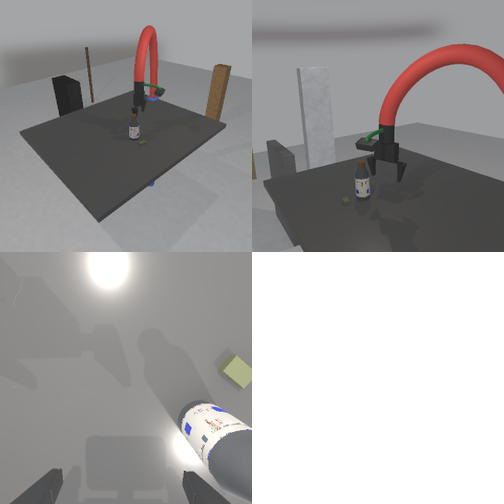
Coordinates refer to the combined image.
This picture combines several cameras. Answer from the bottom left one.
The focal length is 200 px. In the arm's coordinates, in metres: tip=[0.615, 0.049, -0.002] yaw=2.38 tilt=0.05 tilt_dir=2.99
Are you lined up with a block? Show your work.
Block: at (237, 371)
Spot straight below the gripper: (119, 427)
Offset right in the image ≈ 0.133 m
Offset up in the image ≈ 0.075 m
Image right, in the arm's axes = (cos(yaw), sin(yaw)) = (cos(2.38), sin(2.38)) = (-0.724, 0.690)
Image up, in the arm's axes = (-sin(yaw), cos(yaw)) = (-0.690, -0.724)
Move = offset right * image right + offset up * image up = 0.133 * (-0.724, 0.690) + 0.075 * (-0.690, -0.724) = (-0.148, 0.037) m
Target = tip + move = (0.615, 0.049) + (-0.148, 0.037) = (0.467, 0.086) m
Distance to move = sqrt((-0.148)^2 + 0.037^2) = 0.153 m
Lined up (within 0.02 m)? 0.153 >= 0.02, so no
